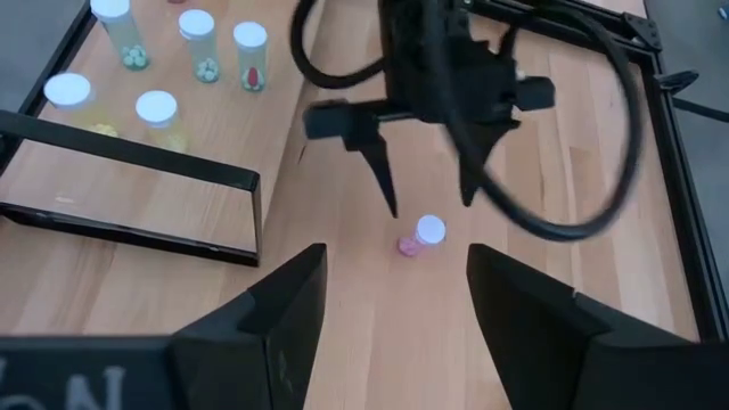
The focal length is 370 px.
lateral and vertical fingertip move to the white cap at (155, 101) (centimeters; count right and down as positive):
[-16.0, -3.2]
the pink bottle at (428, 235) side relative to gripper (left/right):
right
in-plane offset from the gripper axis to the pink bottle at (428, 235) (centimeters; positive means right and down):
[4.6, 8.4]
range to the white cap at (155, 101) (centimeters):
26.1
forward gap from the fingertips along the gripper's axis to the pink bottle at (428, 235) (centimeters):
19.8
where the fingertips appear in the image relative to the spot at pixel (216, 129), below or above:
below
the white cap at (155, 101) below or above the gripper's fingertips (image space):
above
